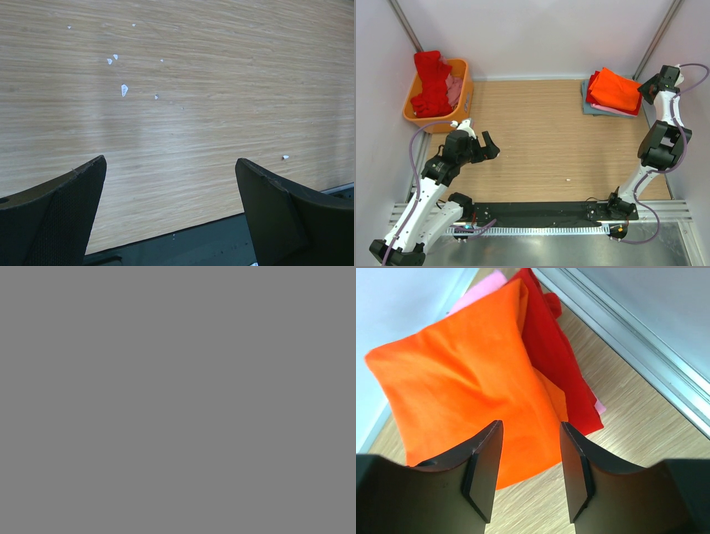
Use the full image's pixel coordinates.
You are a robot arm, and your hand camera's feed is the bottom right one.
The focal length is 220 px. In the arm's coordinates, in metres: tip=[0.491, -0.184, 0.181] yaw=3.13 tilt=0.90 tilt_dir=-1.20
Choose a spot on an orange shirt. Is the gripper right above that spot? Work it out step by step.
Orange shirt: pixel (461, 379)
Spot straight below the gripper: (557, 416)
Gap right in the image ~ -0.111 m
Gap up in the image ~ 0.036 m
Image right, in the arm's axes = (cos(yaw), sin(yaw)) = (cos(3.13), sin(3.13)) = (-1.000, 0.012)
Image up, in the arm's axes = (-sin(yaw), cos(yaw)) = (-0.012, -1.000)
Move = gap right * image right + gap up * image up = -0.111 * (-1.000, 0.012) + 0.036 * (-0.012, -1.000) = (0.111, -0.037) m
Goal = tip + move = (0.491, -0.184) + (0.111, -0.037) = (0.602, -0.221) m
Length of the move = sqrt(0.111**2 + (-0.037)**2) = 0.117 m
Lined up (within 0.02 m)? 0.117 >= 0.02, so no
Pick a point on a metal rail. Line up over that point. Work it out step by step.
Metal rail: pixel (621, 329)
Spot straight below the gripper: (557, 416)
Gap right in the image ~ 0.049 m
Gap up in the image ~ 0.102 m
Image right, in the arm's axes = (cos(yaw), sin(yaw)) = (cos(3.13), sin(3.13)) = (-1.000, 0.012)
Image up, in the arm's axes = (-sin(yaw), cos(yaw)) = (-0.012, -1.000)
Move = gap right * image right + gap up * image up = 0.049 * (-1.000, 0.012) + 0.102 * (-0.012, -1.000) = (-0.050, -0.101) m
Goal = tip + move = (0.491, -0.184) + (-0.050, -0.101) = (0.441, -0.285) m
Length of the move = sqrt((-0.050)**2 + (-0.101)**2) = 0.113 m
Lined up before the move (within 0.02 m)? 0.113 >= 0.02, so no
